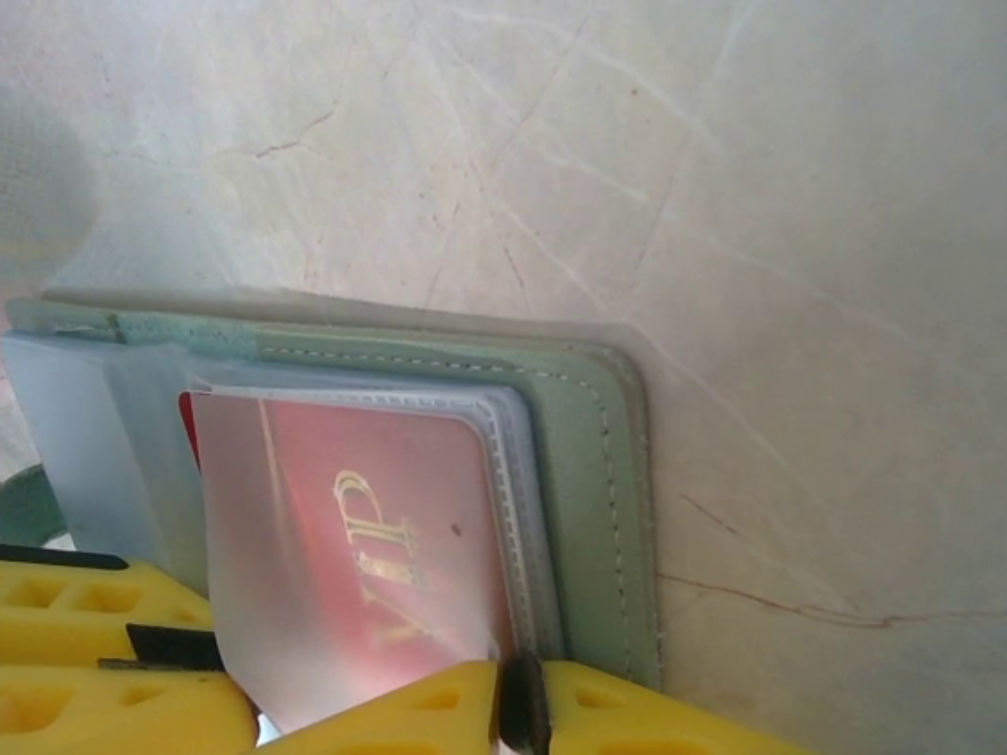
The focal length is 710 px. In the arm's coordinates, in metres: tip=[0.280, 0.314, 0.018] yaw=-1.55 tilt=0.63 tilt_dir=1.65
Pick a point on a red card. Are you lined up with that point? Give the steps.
Red card: at (358, 539)
Going straight down, the gripper lands at: (519, 696)
Error right in the image ~ -0.025 m
Error up in the image ~ 0.018 m
Image right, in the arm's axes = (cos(yaw), sin(yaw)) = (cos(-1.55), sin(-1.55)) = (0.021, -1.000)
Image up, in the arm's axes = (-sin(yaw), cos(yaw)) = (1.000, 0.021)
Move = error right * image right + error up * image up = -0.025 * (0.021, -1.000) + 0.018 * (1.000, 0.021) = (0.017, 0.025) m
New position = tip + move = (0.280, 0.314) + (0.017, 0.025) = (0.297, 0.339) m
Length of the move = sqrt(0.017**2 + 0.025**2) = 0.030 m
Lined up (within 0.02 m)? 0.030 >= 0.02, so no
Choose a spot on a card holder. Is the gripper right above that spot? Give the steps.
Card holder: at (592, 449)
Going straight down, the gripper lands at: (519, 696)
Error right in the image ~ 0.007 m
Error up in the image ~ 0.039 m
Image right, in the arm's axes = (cos(yaw), sin(yaw)) = (cos(-1.55), sin(-1.55)) = (0.021, -1.000)
Image up, in the arm's axes = (-sin(yaw), cos(yaw)) = (1.000, 0.021)
Move = error right * image right + error up * image up = 0.007 * (0.021, -1.000) + 0.039 * (1.000, 0.021) = (0.039, -0.006) m
New position = tip + move = (0.280, 0.314) + (0.039, -0.006) = (0.319, 0.308) m
Length of the move = sqrt(0.039**2 + (-0.006)**2) = 0.039 m
Lined up (within 0.02 m)? 0.039 >= 0.02, so no
